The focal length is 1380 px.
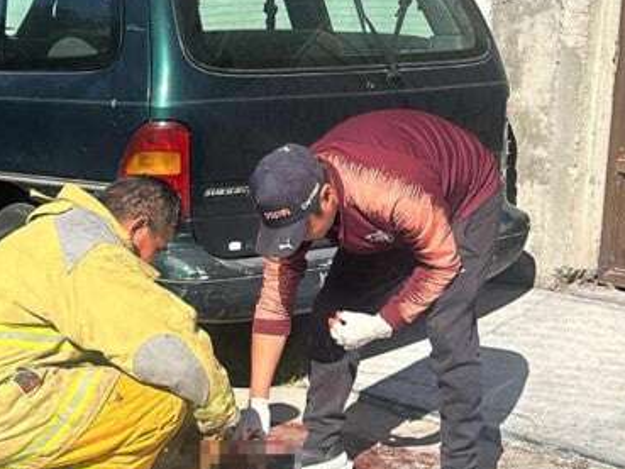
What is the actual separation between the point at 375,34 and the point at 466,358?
179 cm

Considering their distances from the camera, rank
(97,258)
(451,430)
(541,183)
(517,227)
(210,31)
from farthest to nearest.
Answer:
(541,183) > (517,227) > (210,31) > (451,430) > (97,258)

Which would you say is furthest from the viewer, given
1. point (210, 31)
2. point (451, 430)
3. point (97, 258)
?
point (210, 31)

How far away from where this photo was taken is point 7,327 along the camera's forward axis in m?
3.67

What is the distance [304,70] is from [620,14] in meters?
2.39

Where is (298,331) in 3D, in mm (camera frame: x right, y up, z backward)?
(-61, -430, -6131)

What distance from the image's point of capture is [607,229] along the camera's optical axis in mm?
7096

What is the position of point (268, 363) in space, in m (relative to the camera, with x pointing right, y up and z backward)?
(-0.13, -0.39, -4.14)

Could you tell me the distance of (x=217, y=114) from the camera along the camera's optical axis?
4892 millimetres

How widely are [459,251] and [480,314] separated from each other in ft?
8.41

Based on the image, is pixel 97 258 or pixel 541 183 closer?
pixel 97 258

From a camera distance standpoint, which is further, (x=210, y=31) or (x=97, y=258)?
(x=210, y=31)

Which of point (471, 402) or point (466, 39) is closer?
point (471, 402)

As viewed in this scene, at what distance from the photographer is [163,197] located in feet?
12.4

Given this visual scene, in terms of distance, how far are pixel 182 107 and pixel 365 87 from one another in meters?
0.83

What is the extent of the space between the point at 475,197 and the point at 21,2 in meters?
2.24

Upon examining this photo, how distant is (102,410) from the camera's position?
367cm

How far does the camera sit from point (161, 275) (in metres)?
4.87

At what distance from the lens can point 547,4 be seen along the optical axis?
7.02 metres

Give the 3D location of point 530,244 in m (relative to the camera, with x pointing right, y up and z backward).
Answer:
(1.12, -0.05, -7.18)

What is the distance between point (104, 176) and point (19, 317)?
138 cm

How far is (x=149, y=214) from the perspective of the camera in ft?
12.3

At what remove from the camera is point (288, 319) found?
4.19 m
